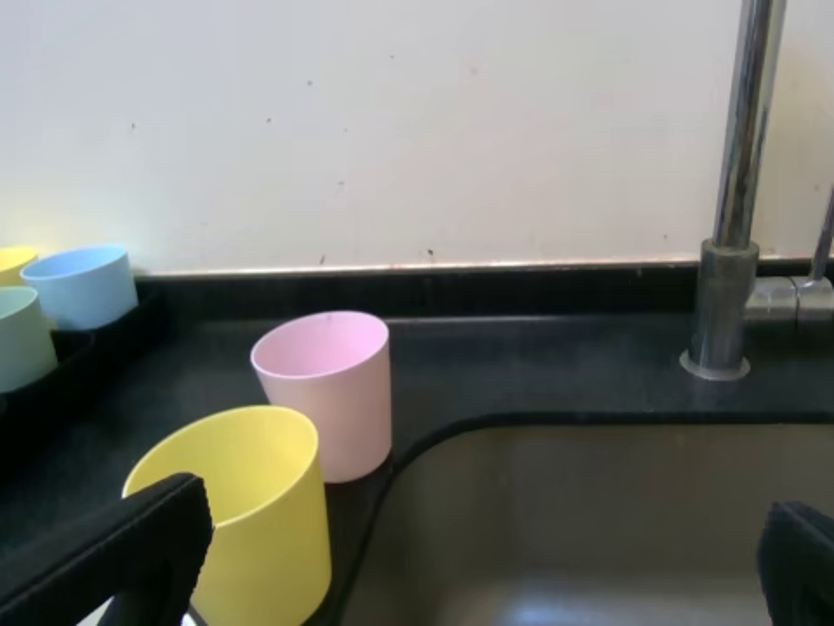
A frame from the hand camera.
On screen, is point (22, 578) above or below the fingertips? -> below
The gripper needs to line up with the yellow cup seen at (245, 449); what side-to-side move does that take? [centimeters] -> left 11.9
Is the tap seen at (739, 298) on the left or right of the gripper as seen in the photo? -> right
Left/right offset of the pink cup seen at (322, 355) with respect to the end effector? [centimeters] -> left 11.5
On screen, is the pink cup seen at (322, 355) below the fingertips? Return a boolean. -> false
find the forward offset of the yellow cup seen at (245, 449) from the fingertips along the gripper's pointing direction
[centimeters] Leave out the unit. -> 11.0
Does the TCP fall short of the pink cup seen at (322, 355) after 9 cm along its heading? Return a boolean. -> true
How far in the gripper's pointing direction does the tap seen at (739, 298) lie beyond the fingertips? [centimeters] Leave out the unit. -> 26.2
